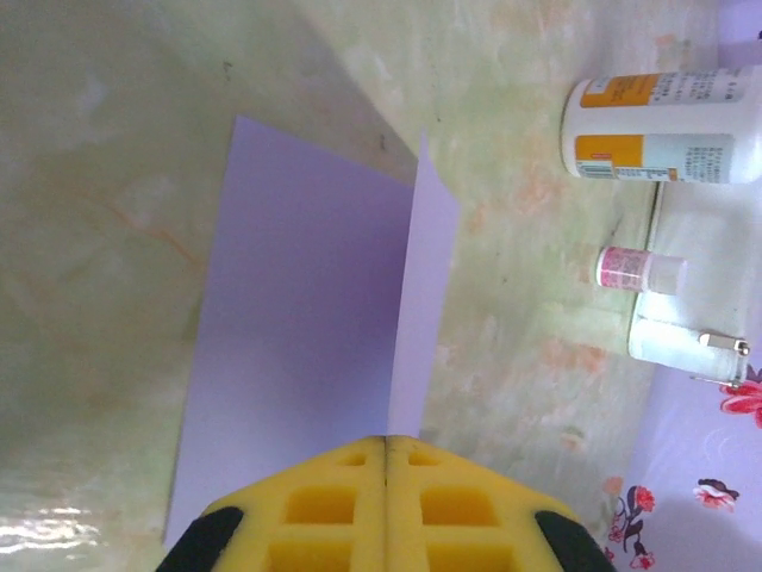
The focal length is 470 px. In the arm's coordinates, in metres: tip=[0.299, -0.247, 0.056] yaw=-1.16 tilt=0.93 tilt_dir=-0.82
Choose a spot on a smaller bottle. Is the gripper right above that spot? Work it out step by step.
Smaller bottle: at (639, 269)
Where the gripper would land: (258, 375)
Error right in the picture ≈ 0.277 m
Error up in the picture ≈ -0.010 m, ignoring height (the point only appears above the landing spot because of the viewpoint)
Picture right, in the arm's axes = (cos(yaw), sin(yaw)) = (cos(-1.16), sin(-1.16)) = (0.399, -0.917)
Picture up, in the arm's axes = (-sin(yaw), cos(yaw)) = (0.917, 0.399)
Move = error right × picture right + error up × picture up = 0.277 × (0.399, -0.917) + (-0.010) × (0.917, 0.399) = (0.101, -0.258) m
New position = tip + move = (0.299, -0.247) + (0.101, -0.258) = (0.400, -0.505) m
Distance to move = √(0.101² + (-0.258)²) = 0.277 m
Lined up (within 0.02 m)? 0.277 ≥ 0.02, so no
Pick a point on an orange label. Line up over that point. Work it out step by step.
Orange label: at (610, 150)
Where the gripper would land: (258, 375)
Error right in the picture ≈ 0.186 m
Error up in the picture ≈ 0.063 m
Picture right, in the arm's axes = (cos(yaw), sin(yaw)) = (cos(-1.16), sin(-1.16)) = (0.399, -0.917)
Picture up, in the arm's axes = (-sin(yaw), cos(yaw)) = (0.917, 0.399)
Move = error right × picture right + error up × picture up = 0.186 × (0.399, -0.917) + 0.063 × (0.917, 0.399) = (0.132, -0.145) m
New position = tip + move = (0.299, -0.247) + (0.132, -0.145) = (0.431, -0.392) m
Distance to move = √(0.132² + (-0.145)²) = 0.196 m
Lined up already (within 0.02 m)? 0.196 ≥ 0.02, so no
